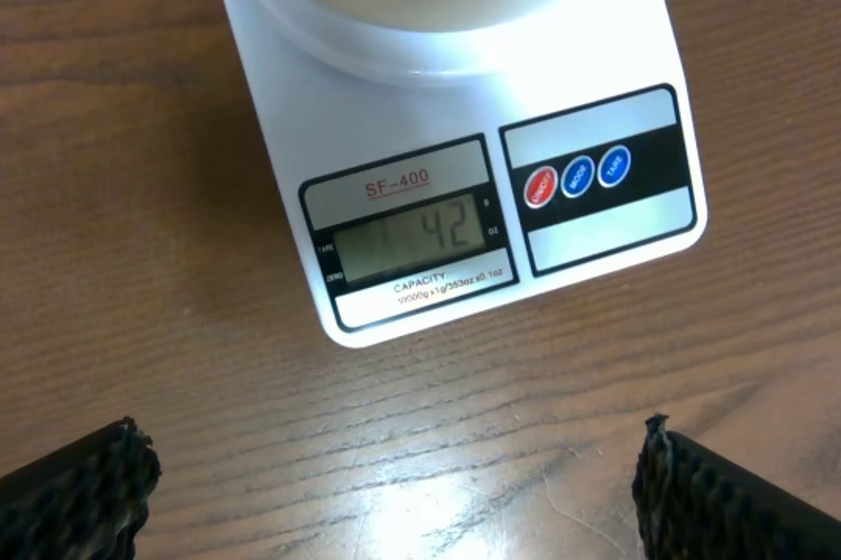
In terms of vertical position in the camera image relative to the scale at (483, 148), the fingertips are further down.
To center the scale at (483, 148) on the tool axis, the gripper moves 3.0 cm right and 3.6 cm up.
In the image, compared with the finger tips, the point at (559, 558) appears lower.
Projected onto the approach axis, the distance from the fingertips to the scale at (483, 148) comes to 10.8 cm.
